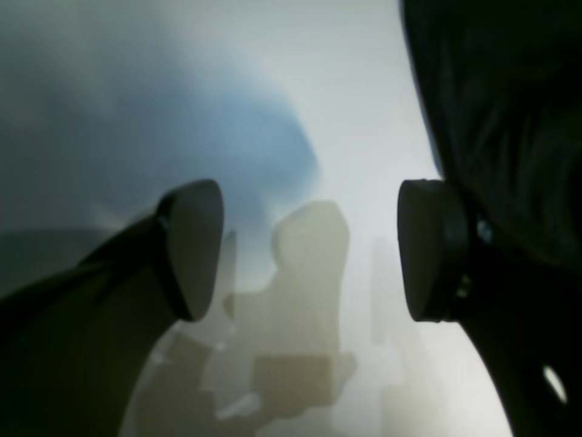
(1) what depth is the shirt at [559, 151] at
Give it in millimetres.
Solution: approx. 159 mm
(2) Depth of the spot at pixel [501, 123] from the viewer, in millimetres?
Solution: approx. 161 mm
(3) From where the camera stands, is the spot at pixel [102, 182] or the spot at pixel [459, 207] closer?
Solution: the spot at pixel [459, 207]
